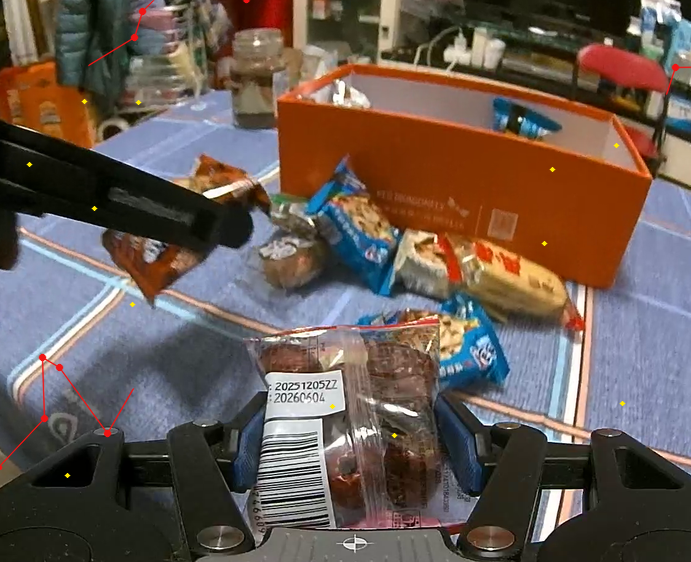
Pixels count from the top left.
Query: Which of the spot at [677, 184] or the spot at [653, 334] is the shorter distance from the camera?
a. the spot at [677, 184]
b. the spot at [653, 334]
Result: b
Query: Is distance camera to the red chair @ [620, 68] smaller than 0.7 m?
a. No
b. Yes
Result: a
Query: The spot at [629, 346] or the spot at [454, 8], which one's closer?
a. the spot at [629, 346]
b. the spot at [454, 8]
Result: a
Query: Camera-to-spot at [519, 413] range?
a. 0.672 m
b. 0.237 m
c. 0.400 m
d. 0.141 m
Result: b
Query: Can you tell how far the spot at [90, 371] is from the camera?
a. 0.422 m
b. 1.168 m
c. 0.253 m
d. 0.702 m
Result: c
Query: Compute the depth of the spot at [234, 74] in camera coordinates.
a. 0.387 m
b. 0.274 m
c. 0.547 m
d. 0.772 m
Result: c
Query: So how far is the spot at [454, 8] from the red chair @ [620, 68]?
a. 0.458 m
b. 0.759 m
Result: b
